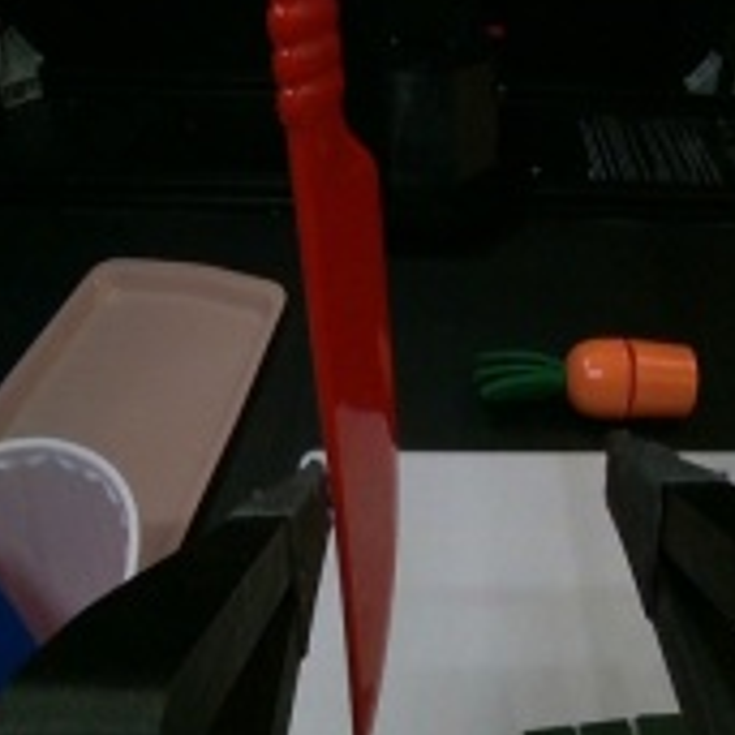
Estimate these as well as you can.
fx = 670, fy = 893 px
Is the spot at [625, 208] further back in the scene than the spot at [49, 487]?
yep

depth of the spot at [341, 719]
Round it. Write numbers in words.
twenty-eight centimetres

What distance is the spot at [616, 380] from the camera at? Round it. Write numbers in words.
thirty-six centimetres

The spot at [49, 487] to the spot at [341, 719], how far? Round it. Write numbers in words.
thirteen centimetres

